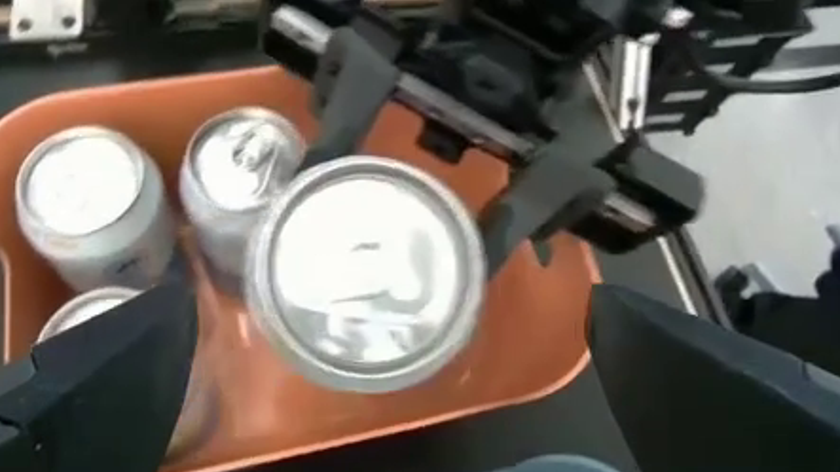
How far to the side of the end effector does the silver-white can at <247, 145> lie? It's 5.4 centimetres to the left.
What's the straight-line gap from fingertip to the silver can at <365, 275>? Around 5.0 centimetres, I'd say.
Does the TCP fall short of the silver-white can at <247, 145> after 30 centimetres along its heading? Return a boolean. false
